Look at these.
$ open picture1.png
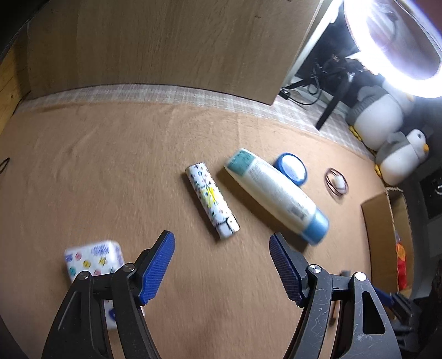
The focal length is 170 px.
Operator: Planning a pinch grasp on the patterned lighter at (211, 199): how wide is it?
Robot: I'd put it at 22mm.
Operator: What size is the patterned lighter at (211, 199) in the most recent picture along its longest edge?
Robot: Around 83mm, longest side.
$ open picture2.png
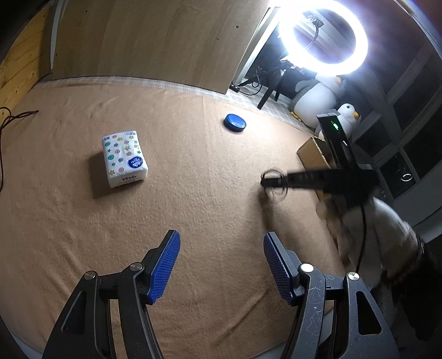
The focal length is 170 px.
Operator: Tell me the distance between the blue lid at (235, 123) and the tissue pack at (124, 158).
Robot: The distance is about 247mm.
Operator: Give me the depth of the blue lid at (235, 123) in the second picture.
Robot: Somewhere near 350mm.
